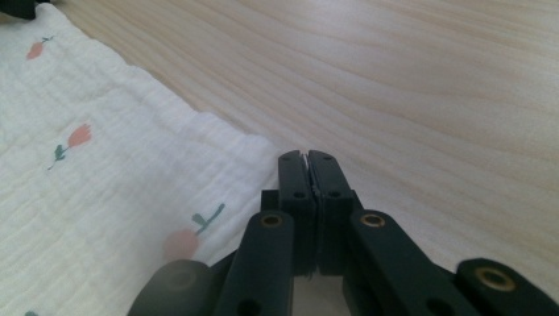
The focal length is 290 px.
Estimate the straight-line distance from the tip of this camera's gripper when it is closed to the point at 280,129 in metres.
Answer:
0.028

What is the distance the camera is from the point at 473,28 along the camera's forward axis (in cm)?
13.7

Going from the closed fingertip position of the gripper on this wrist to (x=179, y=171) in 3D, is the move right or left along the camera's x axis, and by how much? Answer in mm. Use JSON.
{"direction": "left", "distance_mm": 53}

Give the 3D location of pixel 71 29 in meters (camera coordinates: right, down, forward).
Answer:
(-0.150, -0.093, 0.206)

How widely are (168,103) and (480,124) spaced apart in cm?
14.5

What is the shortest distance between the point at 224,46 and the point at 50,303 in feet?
0.475

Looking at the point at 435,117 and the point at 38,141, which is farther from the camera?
the point at 38,141

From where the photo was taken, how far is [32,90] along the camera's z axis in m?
0.180

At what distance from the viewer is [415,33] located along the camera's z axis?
0.143 metres

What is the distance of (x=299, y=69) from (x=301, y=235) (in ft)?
0.315

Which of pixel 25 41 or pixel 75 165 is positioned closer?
pixel 75 165

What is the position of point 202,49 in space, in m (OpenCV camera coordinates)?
(-0.045, -0.064, 0.168)

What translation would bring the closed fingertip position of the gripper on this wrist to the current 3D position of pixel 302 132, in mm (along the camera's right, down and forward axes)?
(2, -18, 15)

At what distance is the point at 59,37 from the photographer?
0.669 feet

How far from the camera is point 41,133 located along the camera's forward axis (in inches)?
6.25

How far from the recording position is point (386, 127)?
121 millimetres

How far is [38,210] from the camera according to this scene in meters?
0.133

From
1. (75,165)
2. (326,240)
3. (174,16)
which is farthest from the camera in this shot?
(174,16)

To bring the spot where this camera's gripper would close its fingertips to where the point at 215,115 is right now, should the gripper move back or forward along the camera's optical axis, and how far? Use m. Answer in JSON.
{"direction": "forward", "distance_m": 0.030}

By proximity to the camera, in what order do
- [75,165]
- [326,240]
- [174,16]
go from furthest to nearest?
[174,16], [75,165], [326,240]

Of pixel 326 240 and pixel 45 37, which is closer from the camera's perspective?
pixel 326 240

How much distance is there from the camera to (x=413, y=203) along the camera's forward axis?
10.4cm

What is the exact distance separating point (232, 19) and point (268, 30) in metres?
0.028

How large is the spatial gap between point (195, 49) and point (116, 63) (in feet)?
0.172

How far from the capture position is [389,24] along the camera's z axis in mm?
149

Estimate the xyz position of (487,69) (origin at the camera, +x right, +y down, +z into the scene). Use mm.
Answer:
(92, -39, 125)

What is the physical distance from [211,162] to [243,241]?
71mm
